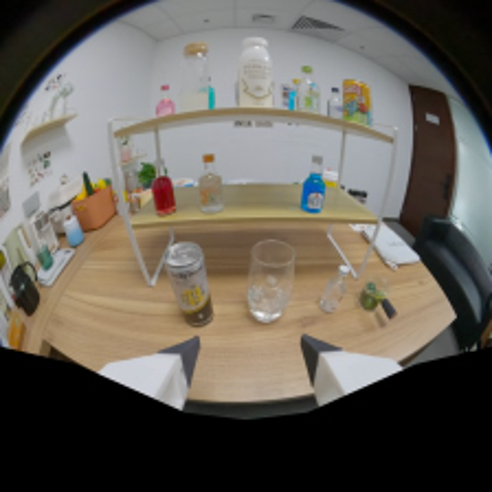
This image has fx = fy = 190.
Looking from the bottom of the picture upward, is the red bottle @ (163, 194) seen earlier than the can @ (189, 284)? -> no
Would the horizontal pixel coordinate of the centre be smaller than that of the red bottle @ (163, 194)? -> no
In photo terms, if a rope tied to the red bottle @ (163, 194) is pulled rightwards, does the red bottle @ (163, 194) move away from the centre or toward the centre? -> toward the centre
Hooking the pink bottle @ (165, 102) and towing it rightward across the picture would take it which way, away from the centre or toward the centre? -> toward the centre
